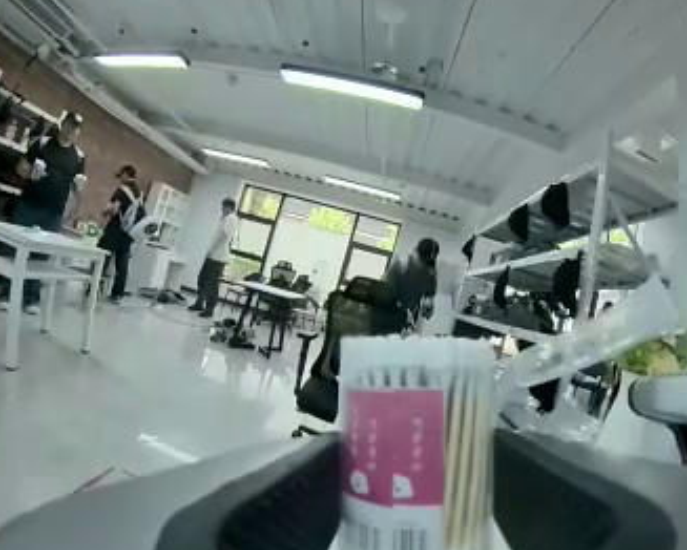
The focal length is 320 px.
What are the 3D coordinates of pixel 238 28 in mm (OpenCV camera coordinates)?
(-1004, -2128, 2388)

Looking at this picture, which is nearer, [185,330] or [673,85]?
[673,85]

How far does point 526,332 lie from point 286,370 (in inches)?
95.50

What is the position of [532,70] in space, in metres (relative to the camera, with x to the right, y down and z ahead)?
(1.308, -1.530, 1.802)

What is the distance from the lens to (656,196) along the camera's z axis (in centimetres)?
105.9

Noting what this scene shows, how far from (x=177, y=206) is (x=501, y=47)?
4.872 metres

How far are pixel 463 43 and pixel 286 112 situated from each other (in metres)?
2.372

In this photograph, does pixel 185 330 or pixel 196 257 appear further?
pixel 196 257

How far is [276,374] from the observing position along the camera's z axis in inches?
118.07

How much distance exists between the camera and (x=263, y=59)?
8.752 feet

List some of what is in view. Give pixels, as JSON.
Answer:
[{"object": "cotton swab container", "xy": [412, 464]}, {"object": "swabs", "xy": [412, 353]}]

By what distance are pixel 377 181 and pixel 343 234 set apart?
0.911 m

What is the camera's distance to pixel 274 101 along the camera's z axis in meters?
3.502

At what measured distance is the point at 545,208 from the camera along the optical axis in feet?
4.370

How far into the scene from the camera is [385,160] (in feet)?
13.734

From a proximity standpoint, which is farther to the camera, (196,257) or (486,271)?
(196,257)

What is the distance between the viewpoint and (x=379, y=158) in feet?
13.746

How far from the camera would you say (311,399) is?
1455 millimetres
